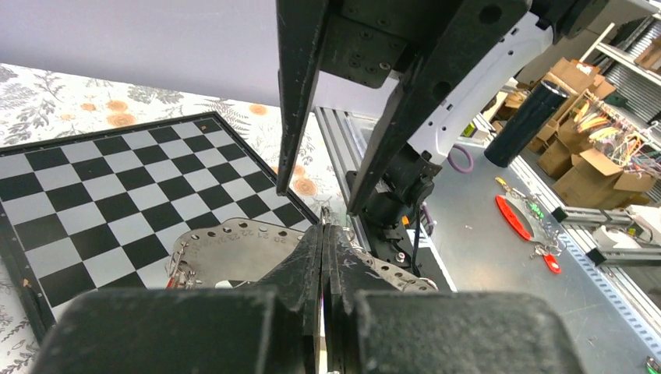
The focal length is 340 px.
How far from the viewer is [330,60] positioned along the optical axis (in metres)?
0.18

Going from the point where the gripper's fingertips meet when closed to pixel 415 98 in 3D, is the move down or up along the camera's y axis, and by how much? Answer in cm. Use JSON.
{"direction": "up", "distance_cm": 5.8}

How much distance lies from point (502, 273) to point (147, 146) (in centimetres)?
58.7

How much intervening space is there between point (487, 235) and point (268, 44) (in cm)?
54.3

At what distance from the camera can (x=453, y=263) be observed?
0.53 m

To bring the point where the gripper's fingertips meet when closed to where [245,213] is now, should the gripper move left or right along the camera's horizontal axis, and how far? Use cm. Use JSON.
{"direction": "left", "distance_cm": 11.3}

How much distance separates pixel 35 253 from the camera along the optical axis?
0.32 m

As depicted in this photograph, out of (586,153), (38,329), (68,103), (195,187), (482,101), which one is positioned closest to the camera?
(38,329)

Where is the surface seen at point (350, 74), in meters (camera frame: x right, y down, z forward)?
(0.010, -0.065, 0.186)

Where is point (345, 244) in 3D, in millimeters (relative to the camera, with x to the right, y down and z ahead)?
(5, 18, 115)

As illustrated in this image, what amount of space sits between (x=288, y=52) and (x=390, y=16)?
0.152ft

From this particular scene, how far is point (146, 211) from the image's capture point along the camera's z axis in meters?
0.40

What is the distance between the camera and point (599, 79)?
3259 mm

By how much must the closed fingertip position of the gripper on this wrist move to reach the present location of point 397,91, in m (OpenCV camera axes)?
(0.032, -0.064, 0.005)

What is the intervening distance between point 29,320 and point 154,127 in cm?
30.2

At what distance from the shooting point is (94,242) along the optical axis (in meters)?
0.35

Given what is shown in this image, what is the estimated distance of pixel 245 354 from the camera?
3.0 cm

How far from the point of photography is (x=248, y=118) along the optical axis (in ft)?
2.07

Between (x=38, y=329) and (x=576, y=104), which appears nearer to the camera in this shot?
(x=38, y=329)

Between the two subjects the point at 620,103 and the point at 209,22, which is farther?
the point at 620,103

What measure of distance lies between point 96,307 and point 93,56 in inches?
27.71

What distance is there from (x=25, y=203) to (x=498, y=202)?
2.503 feet

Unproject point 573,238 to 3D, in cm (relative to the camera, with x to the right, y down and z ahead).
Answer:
(51.4, 10.3, 70.8)

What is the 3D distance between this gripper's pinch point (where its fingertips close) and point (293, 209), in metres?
0.33

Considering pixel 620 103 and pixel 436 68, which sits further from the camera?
pixel 620 103

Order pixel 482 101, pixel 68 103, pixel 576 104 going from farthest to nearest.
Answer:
pixel 576 104, pixel 68 103, pixel 482 101

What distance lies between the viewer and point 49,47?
0.54 m
